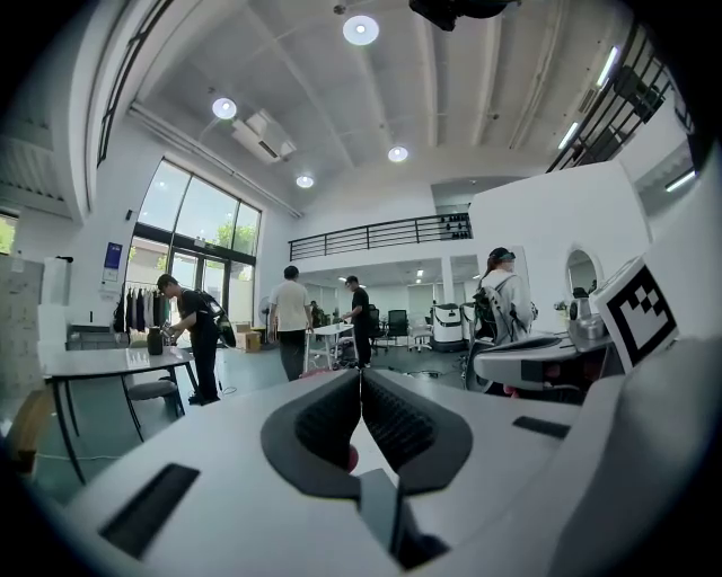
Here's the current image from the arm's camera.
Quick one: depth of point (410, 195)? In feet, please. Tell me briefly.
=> Point (410, 195) sits 16.1 ft from the camera.
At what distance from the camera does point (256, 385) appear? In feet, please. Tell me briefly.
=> Looking through the camera, point (256, 385) is about 6.7 ft away.
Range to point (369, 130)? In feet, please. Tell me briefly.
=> Point (369, 130) lies at roughly 12.8 ft from the camera.
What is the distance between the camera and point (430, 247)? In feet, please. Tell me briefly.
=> The distance between the lens and point (430, 247) is 15.0 ft.
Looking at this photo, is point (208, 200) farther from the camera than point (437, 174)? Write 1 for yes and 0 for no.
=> 0
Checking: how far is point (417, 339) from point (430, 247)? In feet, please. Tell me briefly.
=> The actual distance between point (417, 339) and point (430, 247) is close to 8.4 ft.
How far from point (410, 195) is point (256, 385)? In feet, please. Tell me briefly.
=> The direct distance between point (256, 385) and point (410, 195) works out to 19.7 ft.
